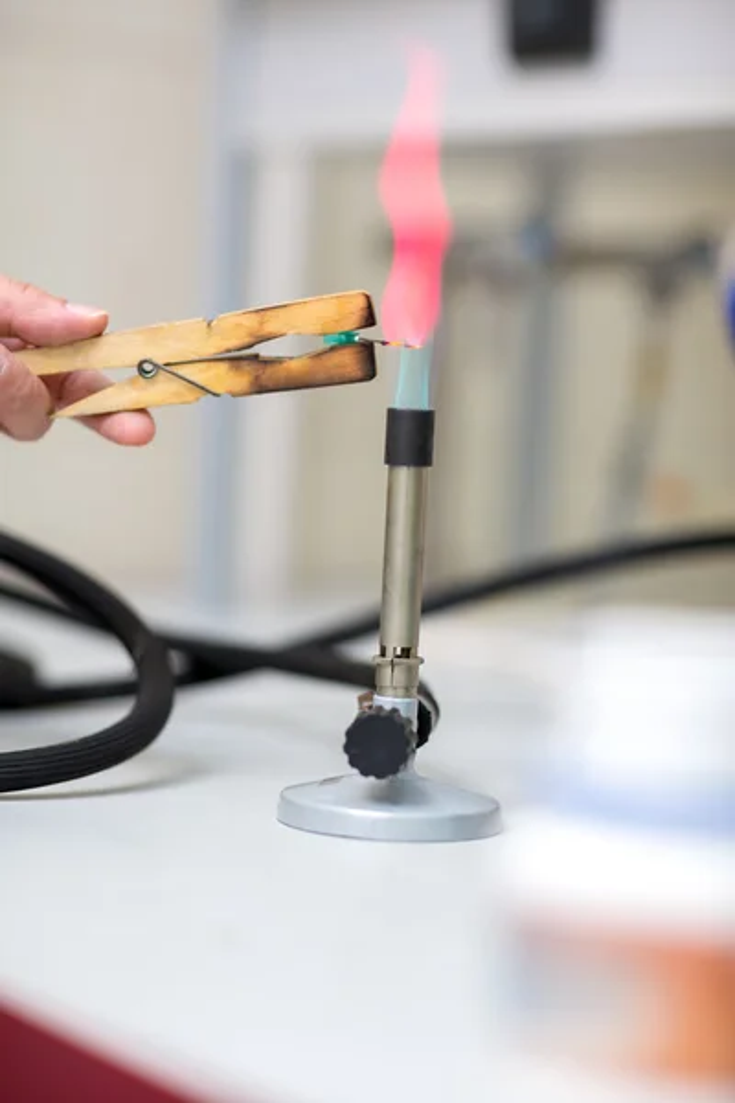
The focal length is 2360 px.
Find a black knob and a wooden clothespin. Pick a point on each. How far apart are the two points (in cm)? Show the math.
Black knob: pixel (379, 741), depth ≈ 69.0 cm
Wooden clothespin: pixel (217, 357), depth ≈ 72.3 cm
Gap in the image plane ≈ 12.5 cm
Depth gap = 72.3 − 69.0 = 3.3 cm
Total distance = √(gap in the image plane² + depth gap²) = √(12.5² + 3.3²) = 12.9 cm
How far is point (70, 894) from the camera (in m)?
0.664
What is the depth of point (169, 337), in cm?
72.8
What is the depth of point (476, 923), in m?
0.645
